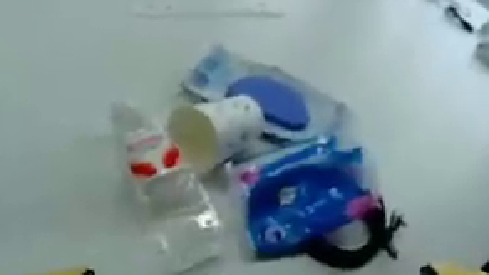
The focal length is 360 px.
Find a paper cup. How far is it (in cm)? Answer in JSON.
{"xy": [213, 131], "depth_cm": 31.4}
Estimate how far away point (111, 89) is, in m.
0.418
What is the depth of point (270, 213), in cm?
32.2
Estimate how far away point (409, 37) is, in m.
0.795
